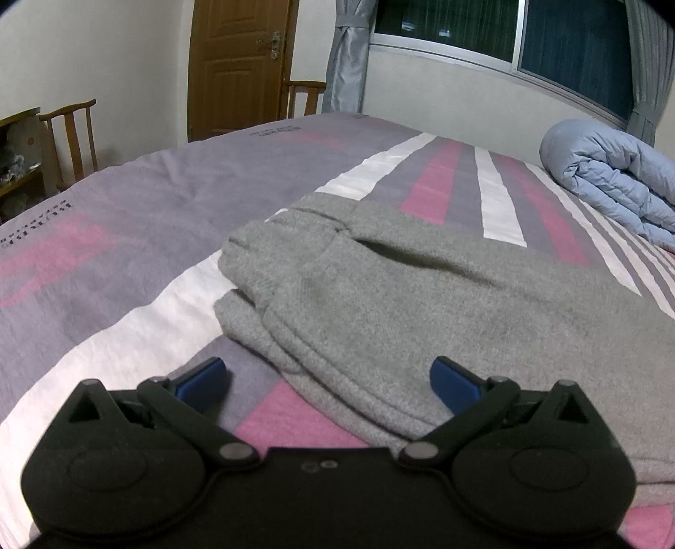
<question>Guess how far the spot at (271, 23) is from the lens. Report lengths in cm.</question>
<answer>131.4 cm.</answer>
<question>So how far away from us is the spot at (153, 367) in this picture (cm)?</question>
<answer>13.3 cm.</answer>
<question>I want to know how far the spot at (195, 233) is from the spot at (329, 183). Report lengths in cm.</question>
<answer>19.8 cm.</answer>
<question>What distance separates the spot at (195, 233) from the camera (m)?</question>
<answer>0.244 m.</answer>
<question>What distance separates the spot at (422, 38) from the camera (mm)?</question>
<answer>1229 mm.</answer>
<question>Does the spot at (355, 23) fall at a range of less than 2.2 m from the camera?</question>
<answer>Yep.</answer>
